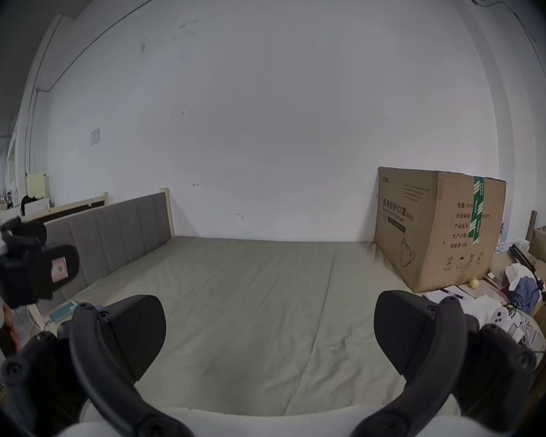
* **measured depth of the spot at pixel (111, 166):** 1341 mm
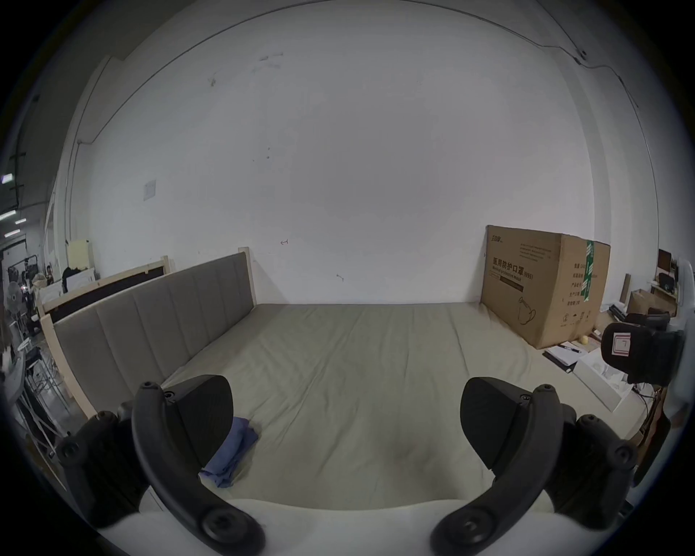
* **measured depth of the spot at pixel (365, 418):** 452 mm
